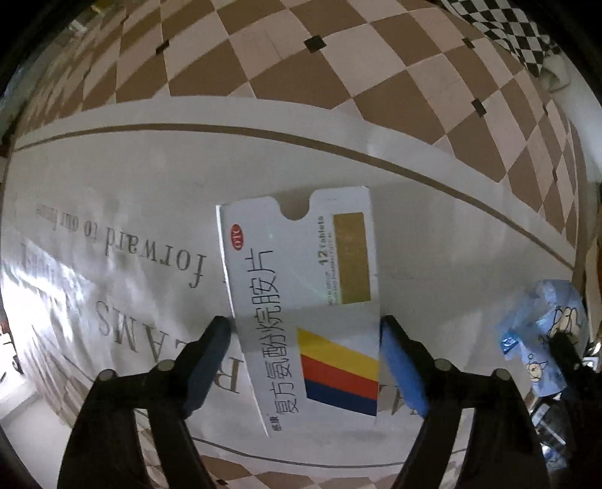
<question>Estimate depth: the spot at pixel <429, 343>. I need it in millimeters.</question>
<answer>About 137 millimeters from the camera.</answer>
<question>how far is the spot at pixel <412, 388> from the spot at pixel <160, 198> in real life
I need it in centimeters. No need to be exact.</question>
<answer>The distance is about 17 centimeters.</answer>
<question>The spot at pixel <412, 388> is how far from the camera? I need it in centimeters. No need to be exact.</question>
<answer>7 centimeters.</answer>
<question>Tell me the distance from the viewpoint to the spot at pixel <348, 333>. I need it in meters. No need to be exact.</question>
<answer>Estimated at 0.12 meters.</answer>
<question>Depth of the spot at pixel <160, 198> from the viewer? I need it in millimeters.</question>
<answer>Estimated at 128 millimeters.</answer>
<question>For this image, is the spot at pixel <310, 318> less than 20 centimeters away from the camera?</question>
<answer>yep</answer>
